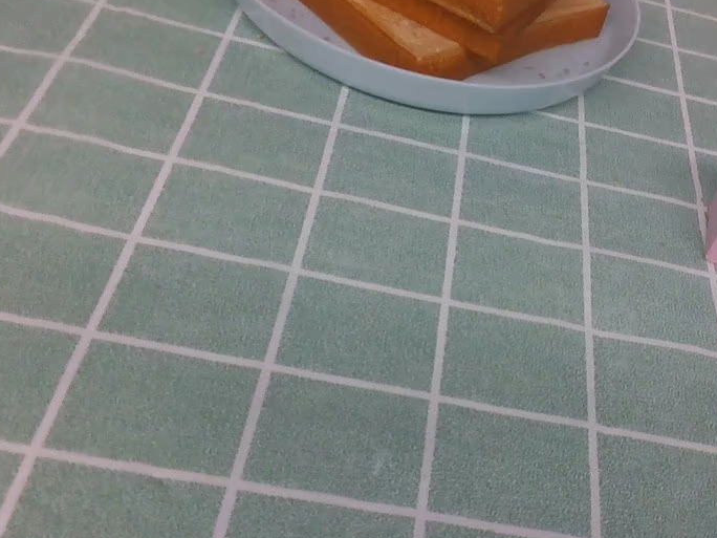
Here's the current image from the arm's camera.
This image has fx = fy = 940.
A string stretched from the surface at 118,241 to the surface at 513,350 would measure 12.2 cm.
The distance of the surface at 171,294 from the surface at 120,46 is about 12.8 cm.
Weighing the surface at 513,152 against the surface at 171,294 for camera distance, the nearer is the surface at 171,294.
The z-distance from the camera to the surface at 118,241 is 29.4 cm.
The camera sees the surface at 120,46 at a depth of 36.8 cm.
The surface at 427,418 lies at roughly 26.1 cm from the camera.
